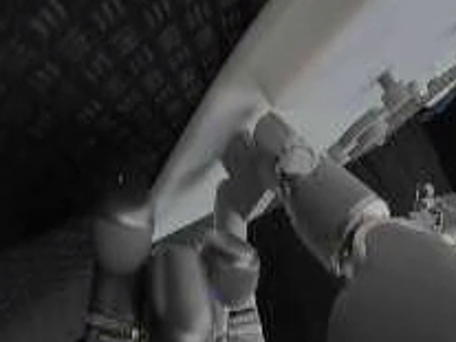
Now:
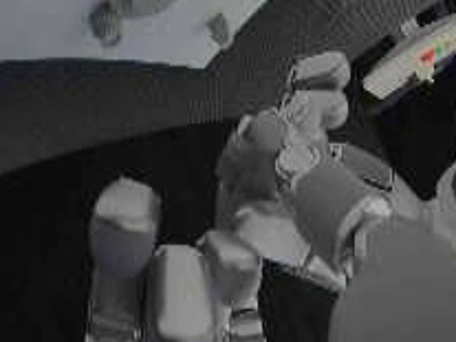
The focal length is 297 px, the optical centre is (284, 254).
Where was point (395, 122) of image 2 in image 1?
[445, 124]
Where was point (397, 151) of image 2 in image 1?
[449, 151]
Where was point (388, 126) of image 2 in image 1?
[439, 129]
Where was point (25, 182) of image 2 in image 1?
hidden
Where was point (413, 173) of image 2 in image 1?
out of view
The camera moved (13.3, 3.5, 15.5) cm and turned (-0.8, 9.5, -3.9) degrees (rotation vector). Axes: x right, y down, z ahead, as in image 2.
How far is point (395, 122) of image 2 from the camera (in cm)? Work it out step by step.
In image 1: (445, 124)
Lens distortion: too large to triangulate
Depth ≈ 232.5 cm
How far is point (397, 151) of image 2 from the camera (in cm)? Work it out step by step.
In image 1: (449, 151)
Lens distortion: too large to triangulate
Depth ≈ 232.6 cm
